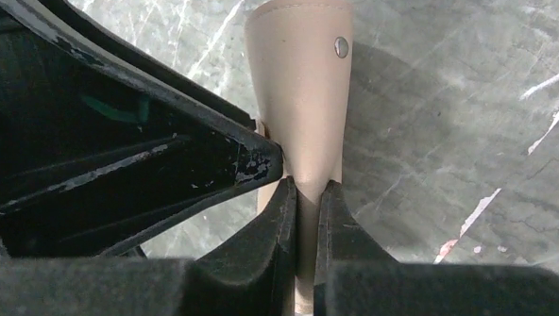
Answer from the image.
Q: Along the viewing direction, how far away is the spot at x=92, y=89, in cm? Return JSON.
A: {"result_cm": 10.9}
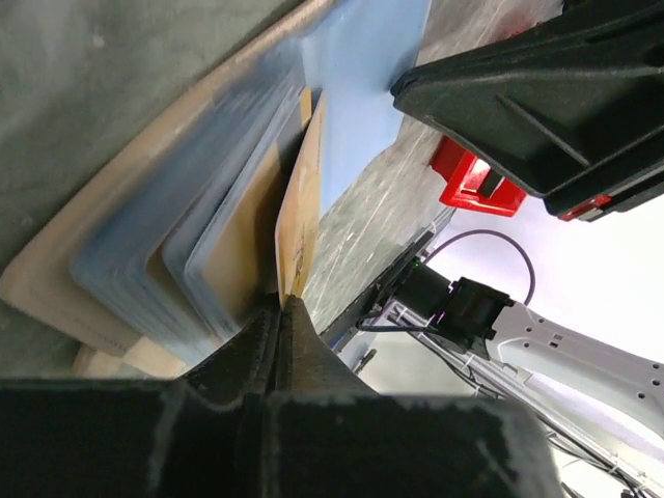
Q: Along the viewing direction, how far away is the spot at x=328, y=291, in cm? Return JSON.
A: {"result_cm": 33.1}
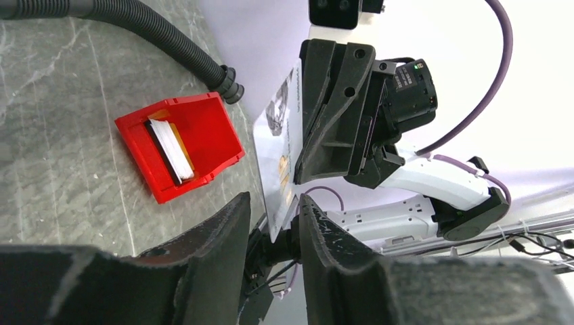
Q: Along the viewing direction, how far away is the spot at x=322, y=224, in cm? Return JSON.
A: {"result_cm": 10.0}
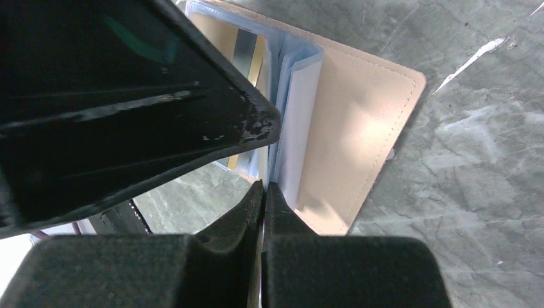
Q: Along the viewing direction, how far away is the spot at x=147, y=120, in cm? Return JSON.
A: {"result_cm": 7.6}
